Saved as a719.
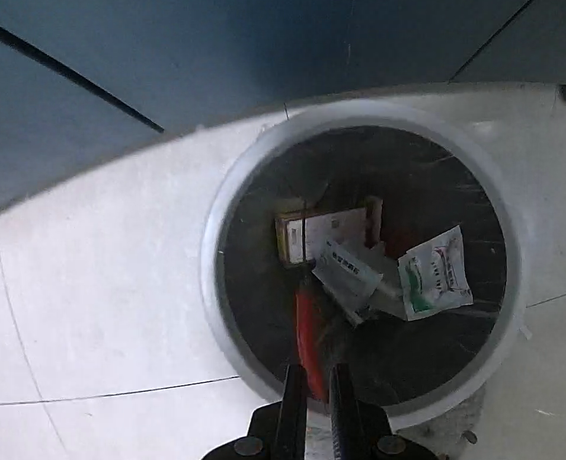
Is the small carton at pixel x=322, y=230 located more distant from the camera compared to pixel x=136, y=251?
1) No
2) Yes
1

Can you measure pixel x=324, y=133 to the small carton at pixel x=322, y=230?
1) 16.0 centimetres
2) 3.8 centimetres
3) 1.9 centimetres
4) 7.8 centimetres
1

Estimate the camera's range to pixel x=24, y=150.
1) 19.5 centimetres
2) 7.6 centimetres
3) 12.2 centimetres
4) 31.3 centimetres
4

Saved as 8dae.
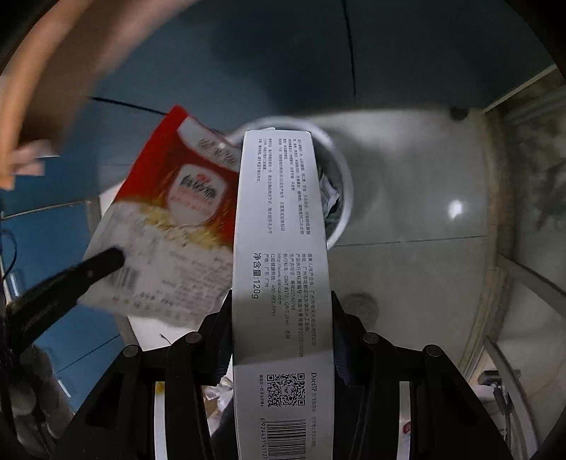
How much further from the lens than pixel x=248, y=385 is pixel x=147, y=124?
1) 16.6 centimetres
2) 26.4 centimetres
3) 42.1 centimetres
2

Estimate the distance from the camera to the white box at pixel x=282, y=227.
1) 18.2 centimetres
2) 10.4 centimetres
2

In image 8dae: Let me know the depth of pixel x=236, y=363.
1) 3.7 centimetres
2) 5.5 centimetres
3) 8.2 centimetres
3

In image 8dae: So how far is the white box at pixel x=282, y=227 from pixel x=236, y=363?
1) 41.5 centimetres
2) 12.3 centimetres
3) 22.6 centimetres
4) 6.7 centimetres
4

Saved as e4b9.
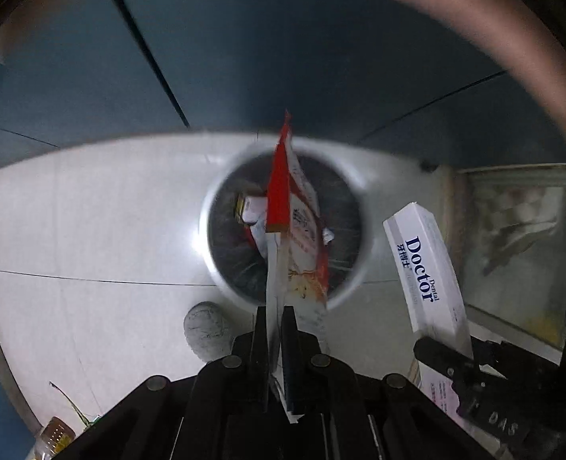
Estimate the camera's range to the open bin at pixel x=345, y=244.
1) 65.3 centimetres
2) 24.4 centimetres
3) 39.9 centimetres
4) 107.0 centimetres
3

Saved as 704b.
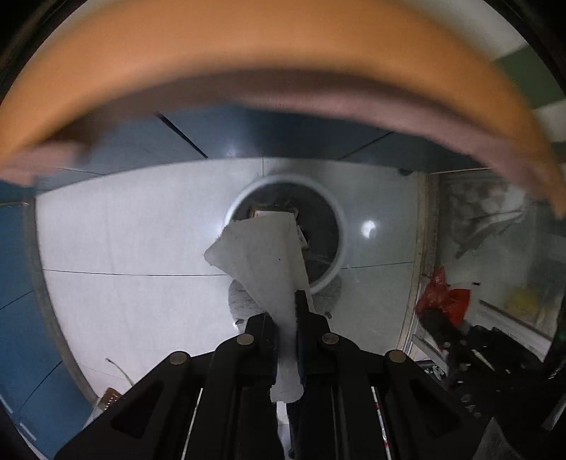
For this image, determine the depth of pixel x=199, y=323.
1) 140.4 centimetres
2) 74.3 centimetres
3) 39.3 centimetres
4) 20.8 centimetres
2

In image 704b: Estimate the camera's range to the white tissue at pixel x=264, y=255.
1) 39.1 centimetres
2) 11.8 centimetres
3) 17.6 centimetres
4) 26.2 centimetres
2

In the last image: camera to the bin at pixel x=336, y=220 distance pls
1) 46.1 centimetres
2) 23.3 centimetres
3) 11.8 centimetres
1

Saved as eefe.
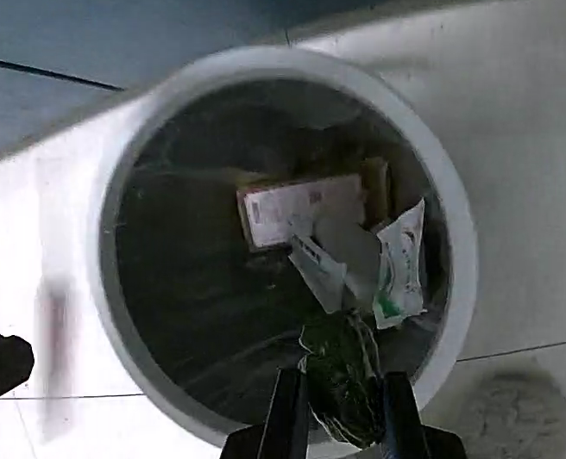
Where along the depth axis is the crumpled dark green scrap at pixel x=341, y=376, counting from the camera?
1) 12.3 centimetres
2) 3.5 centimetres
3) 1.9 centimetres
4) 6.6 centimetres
1

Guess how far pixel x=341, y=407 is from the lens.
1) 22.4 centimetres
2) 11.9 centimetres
2

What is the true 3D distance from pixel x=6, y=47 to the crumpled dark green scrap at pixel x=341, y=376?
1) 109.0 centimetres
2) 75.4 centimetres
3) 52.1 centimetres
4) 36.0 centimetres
4

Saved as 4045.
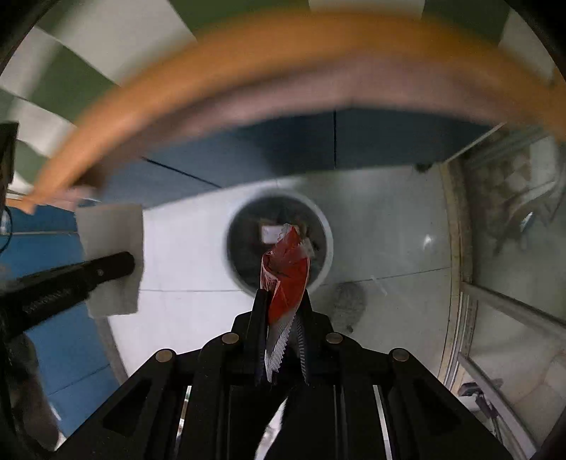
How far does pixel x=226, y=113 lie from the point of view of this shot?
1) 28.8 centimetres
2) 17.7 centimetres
2

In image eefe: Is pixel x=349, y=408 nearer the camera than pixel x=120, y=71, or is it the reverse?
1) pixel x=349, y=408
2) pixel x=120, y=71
1

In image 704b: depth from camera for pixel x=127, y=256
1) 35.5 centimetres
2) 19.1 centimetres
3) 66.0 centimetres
3

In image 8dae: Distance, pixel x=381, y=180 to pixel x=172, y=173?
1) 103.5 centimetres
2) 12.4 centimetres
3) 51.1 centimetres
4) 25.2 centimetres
3

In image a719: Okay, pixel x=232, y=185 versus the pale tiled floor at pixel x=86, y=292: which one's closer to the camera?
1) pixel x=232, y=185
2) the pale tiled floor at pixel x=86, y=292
1

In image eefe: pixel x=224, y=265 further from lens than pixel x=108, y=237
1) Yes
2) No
1

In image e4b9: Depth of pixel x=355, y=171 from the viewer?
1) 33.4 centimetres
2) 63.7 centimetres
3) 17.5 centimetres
2

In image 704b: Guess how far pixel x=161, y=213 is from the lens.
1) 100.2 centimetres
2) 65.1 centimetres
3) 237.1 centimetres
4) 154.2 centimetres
2

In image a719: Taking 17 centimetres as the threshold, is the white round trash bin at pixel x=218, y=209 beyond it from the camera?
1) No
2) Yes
2

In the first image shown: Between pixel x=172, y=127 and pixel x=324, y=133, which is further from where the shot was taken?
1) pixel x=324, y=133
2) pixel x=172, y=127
2

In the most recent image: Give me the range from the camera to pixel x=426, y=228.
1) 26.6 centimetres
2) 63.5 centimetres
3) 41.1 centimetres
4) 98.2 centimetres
2

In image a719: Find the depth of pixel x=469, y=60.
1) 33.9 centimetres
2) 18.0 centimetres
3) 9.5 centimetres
1

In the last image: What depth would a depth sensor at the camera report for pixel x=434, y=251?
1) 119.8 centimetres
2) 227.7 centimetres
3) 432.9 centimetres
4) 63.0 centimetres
4

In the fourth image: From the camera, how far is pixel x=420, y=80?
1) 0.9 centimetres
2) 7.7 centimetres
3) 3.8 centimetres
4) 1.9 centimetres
2

